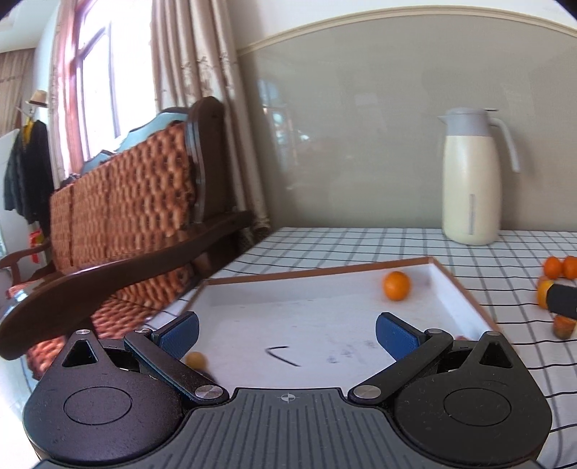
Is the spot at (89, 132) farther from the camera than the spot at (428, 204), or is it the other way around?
The spot at (89, 132).

